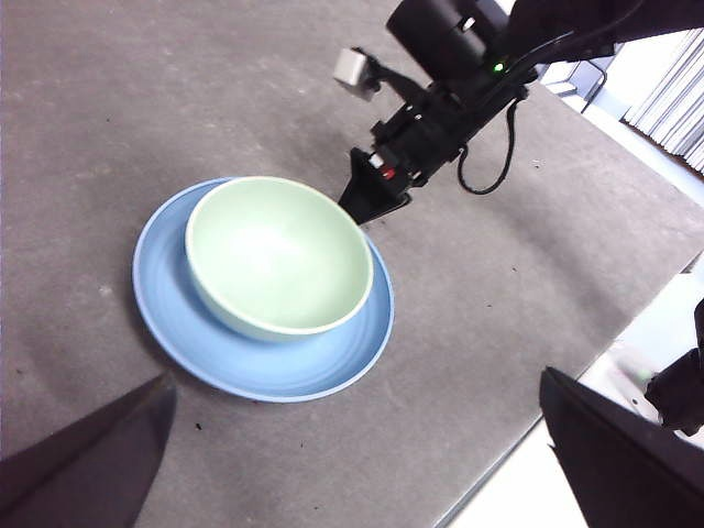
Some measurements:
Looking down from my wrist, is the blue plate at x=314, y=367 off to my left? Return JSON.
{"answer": true}
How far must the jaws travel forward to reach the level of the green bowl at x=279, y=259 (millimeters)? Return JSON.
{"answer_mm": 302}
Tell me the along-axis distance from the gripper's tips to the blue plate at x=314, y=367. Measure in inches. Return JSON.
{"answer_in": 9.2}
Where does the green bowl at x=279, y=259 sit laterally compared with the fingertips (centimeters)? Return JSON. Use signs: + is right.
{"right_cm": -7.1}
